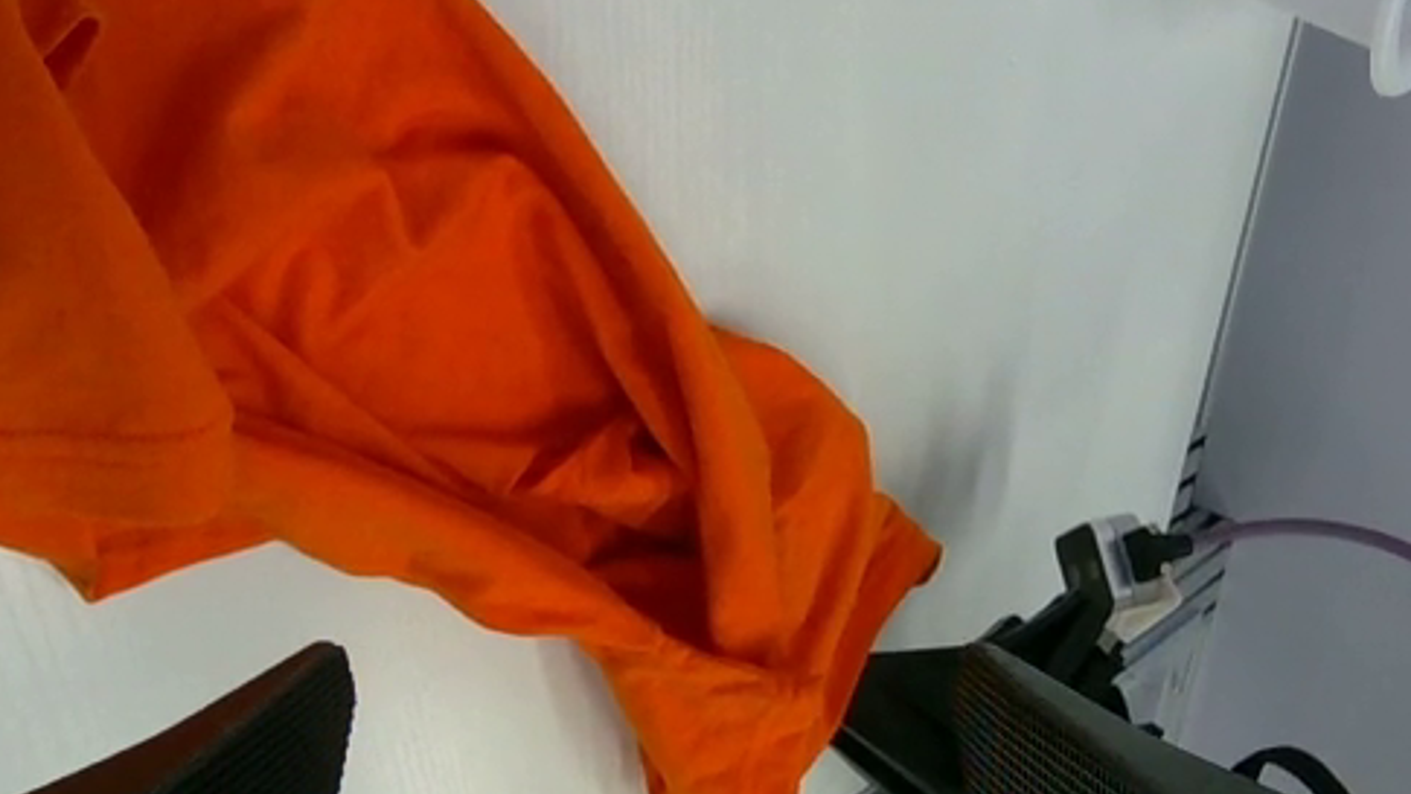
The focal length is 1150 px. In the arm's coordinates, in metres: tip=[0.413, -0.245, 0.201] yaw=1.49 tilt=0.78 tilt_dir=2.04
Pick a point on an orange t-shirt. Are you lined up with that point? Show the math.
Orange t-shirt: at (178, 239)
Going straight down, the gripper lands at: (179, 330)
Error right in the image ≈ 0.000 m
Error up in the image ≈ 0.023 m
Image right, in the arm's axes = (cos(yaw), sin(yaw)) = (cos(1.49), sin(1.49)) = (0.081, 0.997)
Image up, in the arm's axes = (-sin(yaw), cos(yaw)) = (-0.997, 0.081)
Move = error right × image right + error up × image up = 0.000 × (0.081, 0.997) + 0.023 × (-0.997, 0.081) = (-0.023, 0.002) m
New position = tip + move = (0.413, -0.245) + (-0.023, 0.002) = (0.390, -0.243) m
Distance to move = √((-0.023)² + 0.002²) = 0.023 m
Lined up (within 0.02 m)? 0.023 ≥ 0.02, so no
